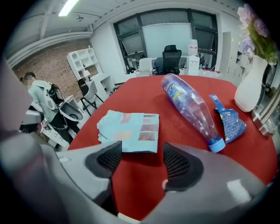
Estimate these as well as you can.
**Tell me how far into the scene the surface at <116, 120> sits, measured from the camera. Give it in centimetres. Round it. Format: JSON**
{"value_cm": 18}

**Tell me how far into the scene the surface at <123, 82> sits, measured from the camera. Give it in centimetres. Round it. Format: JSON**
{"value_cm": 272}

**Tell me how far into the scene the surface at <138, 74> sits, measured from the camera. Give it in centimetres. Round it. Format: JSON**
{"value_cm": 206}

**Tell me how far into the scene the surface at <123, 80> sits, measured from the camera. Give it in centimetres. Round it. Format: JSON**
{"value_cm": 265}

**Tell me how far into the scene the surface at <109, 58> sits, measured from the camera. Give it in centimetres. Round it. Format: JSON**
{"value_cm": 201}

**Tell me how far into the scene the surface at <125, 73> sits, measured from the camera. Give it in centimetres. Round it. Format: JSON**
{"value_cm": 244}

